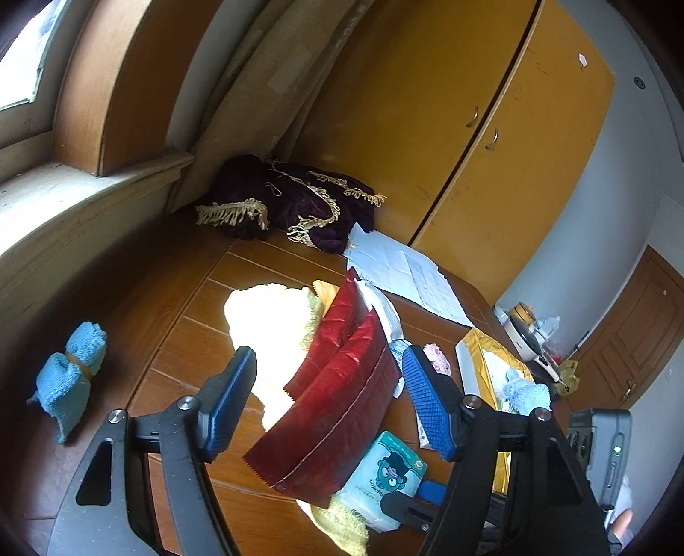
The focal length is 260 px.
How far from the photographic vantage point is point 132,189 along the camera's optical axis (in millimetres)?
188

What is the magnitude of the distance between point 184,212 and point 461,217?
66.6 cm

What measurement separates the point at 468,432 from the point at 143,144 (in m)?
0.32

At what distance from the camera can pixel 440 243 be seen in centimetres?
70.0

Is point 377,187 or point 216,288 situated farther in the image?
point 377,187

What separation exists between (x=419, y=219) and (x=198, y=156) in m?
0.57

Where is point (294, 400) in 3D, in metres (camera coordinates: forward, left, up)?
(0.145, 0.021, -0.071)

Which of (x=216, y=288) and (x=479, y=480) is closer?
(x=479, y=480)

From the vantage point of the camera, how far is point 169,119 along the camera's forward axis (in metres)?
0.21

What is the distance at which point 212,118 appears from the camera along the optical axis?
27.0cm

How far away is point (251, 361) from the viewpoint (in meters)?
0.10

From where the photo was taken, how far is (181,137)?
253mm

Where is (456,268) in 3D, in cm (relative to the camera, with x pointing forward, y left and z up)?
(74.1, -38.9, 3.9)

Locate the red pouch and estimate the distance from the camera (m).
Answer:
[338, 394], 0.152 m

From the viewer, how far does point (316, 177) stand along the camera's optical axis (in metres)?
0.53

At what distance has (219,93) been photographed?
258mm

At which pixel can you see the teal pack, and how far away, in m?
[385,475], 0.152 m

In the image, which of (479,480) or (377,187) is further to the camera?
(377,187)

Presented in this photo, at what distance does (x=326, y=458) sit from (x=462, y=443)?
10.2 cm
